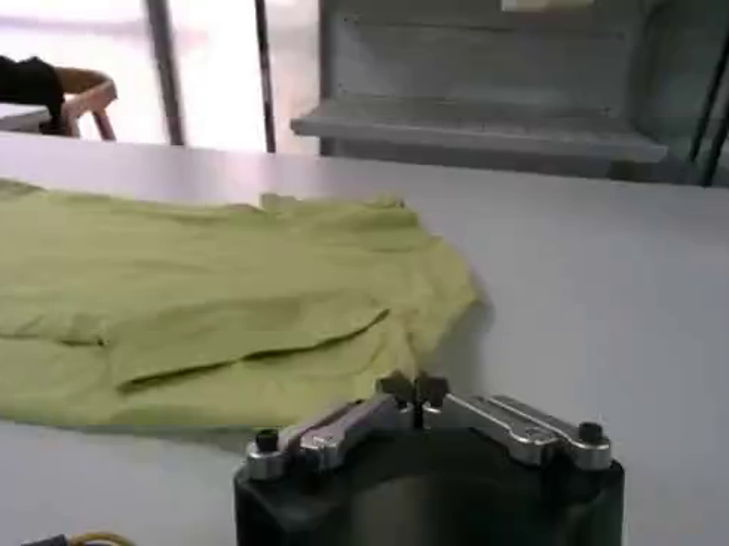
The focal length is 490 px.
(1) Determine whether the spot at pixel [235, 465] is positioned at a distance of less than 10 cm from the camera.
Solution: No
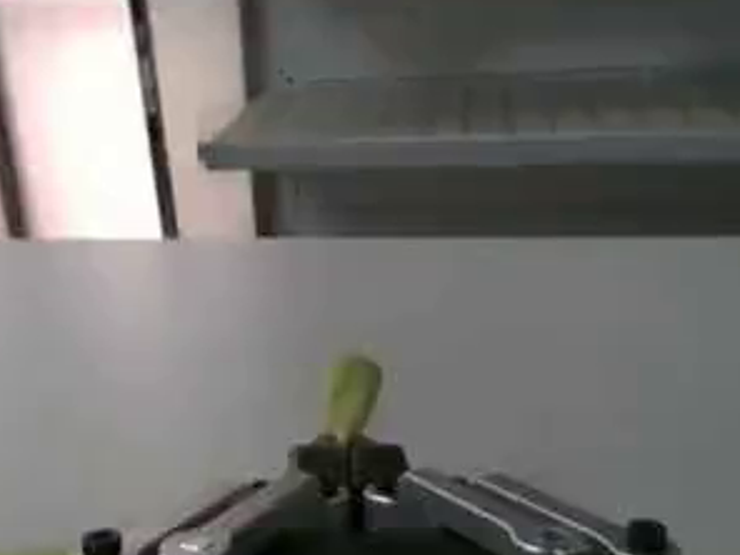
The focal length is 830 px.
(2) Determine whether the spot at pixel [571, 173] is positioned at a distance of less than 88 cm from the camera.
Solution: No
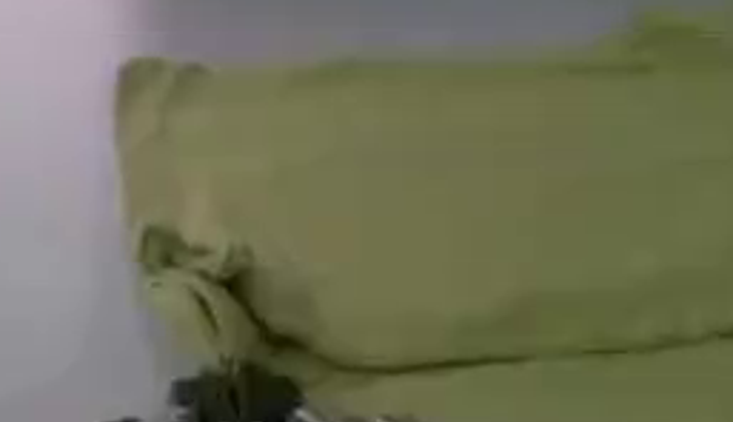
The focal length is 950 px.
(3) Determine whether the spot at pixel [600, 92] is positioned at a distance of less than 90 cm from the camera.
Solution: Yes
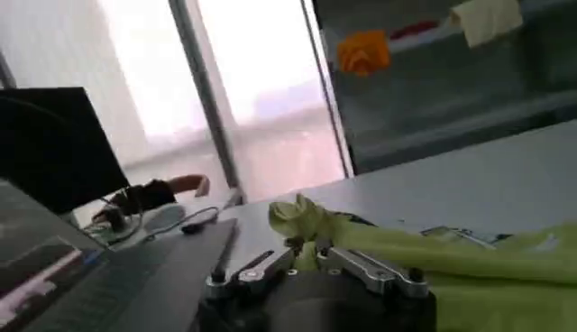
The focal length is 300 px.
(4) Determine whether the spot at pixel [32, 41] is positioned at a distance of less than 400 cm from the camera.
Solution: Yes
